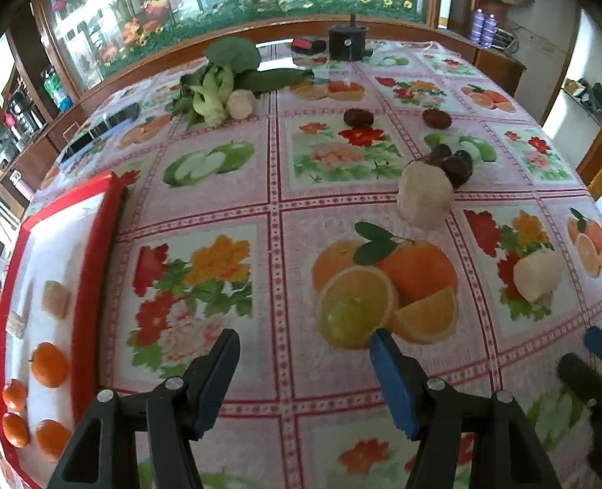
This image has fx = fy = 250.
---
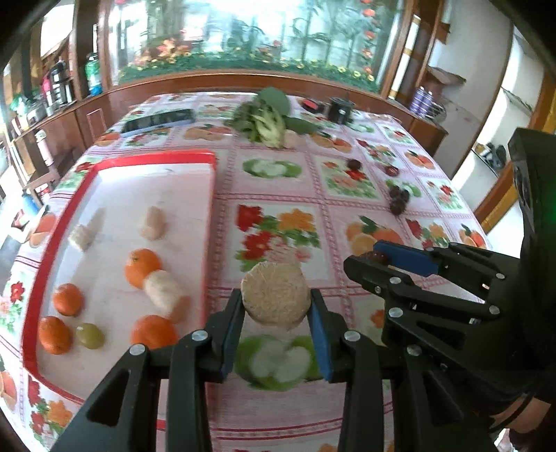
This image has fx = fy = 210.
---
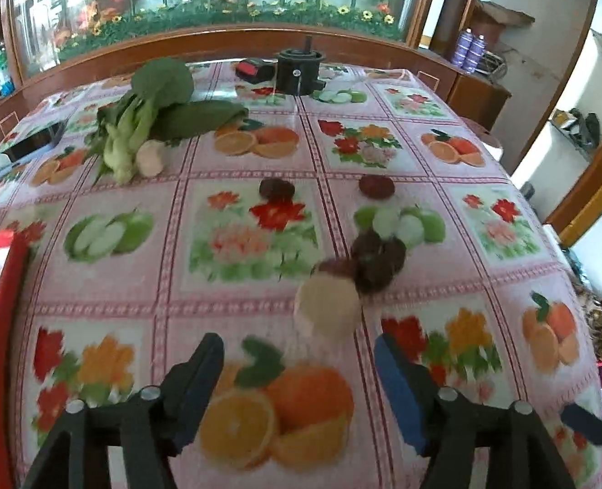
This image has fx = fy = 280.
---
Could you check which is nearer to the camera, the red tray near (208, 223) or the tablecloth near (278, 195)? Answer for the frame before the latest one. the red tray
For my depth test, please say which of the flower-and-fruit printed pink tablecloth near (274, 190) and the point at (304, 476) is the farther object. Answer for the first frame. the flower-and-fruit printed pink tablecloth near (274, 190)
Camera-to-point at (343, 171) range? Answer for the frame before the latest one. roughly 322 mm
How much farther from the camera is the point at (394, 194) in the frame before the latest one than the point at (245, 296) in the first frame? 159 mm
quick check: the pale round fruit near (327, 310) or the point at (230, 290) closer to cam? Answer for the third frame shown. the pale round fruit near (327, 310)
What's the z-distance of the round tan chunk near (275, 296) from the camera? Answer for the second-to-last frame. roughly 99 mm
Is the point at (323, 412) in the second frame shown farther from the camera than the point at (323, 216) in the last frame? no
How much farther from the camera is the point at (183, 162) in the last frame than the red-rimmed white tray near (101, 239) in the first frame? 89 mm
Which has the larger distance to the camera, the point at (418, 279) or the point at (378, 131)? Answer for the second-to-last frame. the point at (378, 131)
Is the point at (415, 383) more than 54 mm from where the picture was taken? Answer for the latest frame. yes
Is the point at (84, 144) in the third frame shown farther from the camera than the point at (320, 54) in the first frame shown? no
